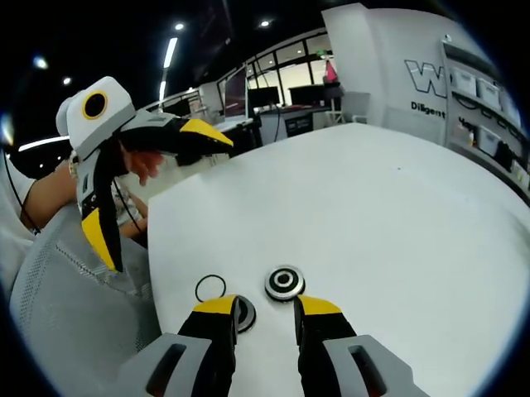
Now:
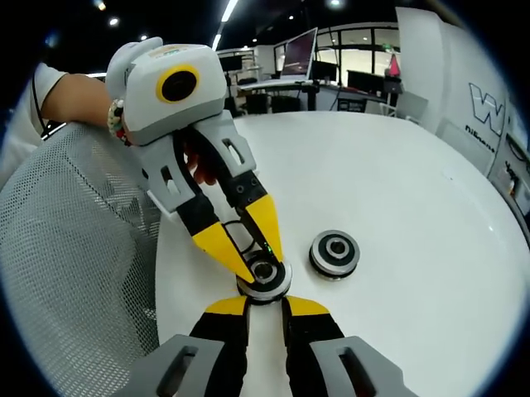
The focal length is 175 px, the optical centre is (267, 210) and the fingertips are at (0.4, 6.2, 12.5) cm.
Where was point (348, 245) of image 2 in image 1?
[292, 274]
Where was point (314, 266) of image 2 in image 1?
[270, 297]
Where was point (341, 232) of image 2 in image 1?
[286, 265]
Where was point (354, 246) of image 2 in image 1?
[298, 273]
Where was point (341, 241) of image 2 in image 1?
[286, 273]
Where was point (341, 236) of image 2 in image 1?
[286, 268]
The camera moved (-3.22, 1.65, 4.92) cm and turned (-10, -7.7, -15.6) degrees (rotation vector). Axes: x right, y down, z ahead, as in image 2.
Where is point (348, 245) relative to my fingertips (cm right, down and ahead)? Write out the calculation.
Same point in image 1: (292, 274)
Lens distortion: too large to triangulate
Depth ≈ 13.1 cm
Right of the camera ≈ 6.7 cm
Down from the camera ≈ 2.8 cm
Offset = (right, down, depth) - fingertips = (6.7, 2.8, 13.1) - (0.4, 6.2, 12.5) = (6.3, -3.4, 0.6) cm
Is that point where the fingertips would close? no
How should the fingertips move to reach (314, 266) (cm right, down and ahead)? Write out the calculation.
Same point in image 1: (270, 297)
Lens distortion: too large to triangulate
Depth ≈ 13.2 cm
Right of the camera ≈ 3.8 cm
Down from the camera ≈ 4.5 cm
Offset = (right, down, depth) - fingertips = (3.8, 4.5, 13.2) - (0.4, 6.2, 12.5) = (3.4, -1.7, 0.7) cm
Is that point where the fingertips would close? maybe
